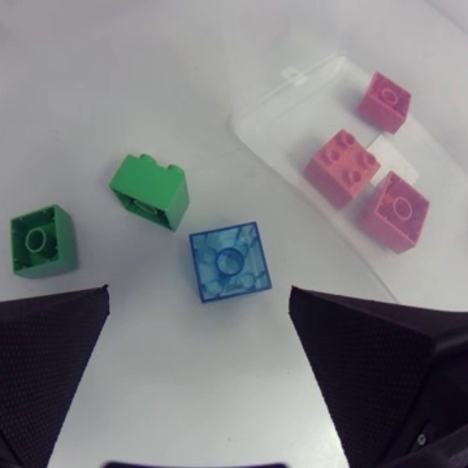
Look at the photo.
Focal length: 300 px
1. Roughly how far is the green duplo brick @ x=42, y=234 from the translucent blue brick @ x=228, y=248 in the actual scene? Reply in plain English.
Roughly 97 mm.
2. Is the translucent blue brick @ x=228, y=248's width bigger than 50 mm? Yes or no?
no
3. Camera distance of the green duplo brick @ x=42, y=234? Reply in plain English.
Roughly 141 mm from the viewpoint.
